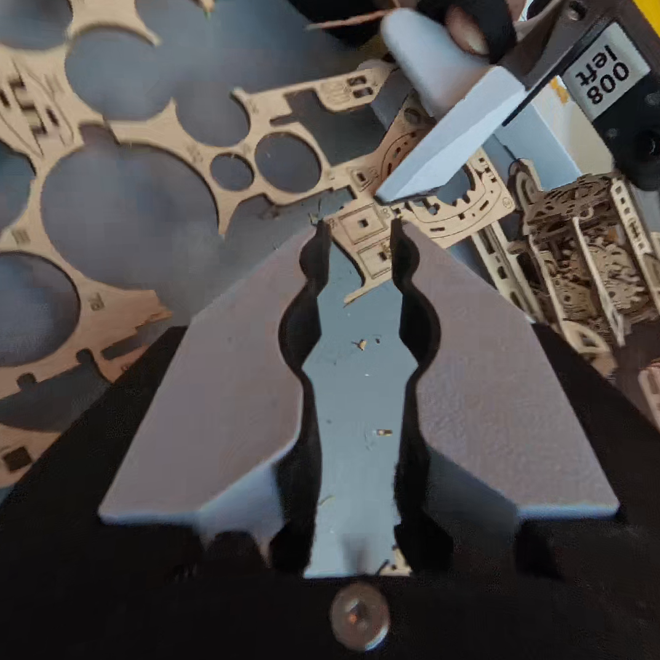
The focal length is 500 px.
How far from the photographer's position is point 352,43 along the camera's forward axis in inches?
9.27

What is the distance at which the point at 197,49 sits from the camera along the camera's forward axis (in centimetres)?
17.4

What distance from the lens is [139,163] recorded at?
0.505ft

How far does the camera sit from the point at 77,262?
13.9 cm

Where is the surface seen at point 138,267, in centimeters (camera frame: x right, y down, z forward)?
(-5.6, -2.0, 15.0)

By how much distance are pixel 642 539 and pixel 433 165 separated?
0.129m

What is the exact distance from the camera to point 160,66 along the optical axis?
0.163 metres

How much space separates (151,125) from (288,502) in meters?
0.113

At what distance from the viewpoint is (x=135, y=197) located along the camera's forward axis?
15.2 centimetres

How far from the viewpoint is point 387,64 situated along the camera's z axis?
7.11 inches

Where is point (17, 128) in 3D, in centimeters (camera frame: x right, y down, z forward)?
(-7.6, -5.0, 12.3)

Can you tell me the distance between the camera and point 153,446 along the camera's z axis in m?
0.077

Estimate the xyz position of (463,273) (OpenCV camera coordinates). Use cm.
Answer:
(3.0, -1.3, 10.7)

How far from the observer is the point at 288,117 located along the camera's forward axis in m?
0.196

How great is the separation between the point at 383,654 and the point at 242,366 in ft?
0.161
